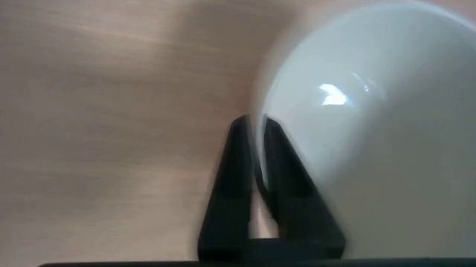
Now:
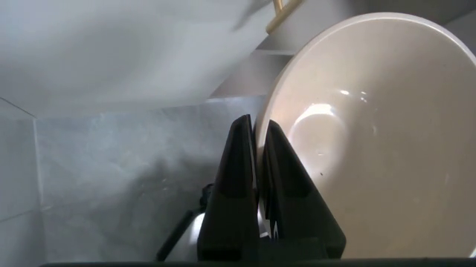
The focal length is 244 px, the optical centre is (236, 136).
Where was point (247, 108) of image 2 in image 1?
hidden
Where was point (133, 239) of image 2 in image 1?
out of view
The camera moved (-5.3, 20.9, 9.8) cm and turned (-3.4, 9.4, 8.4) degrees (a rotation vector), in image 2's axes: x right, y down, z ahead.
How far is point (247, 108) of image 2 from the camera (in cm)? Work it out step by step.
In image 1: hidden, so can't triangulate
Depth ≈ 92.1 cm
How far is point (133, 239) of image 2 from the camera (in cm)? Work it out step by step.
In image 1: out of view, so can't triangulate
Depth ≈ 72.6 cm
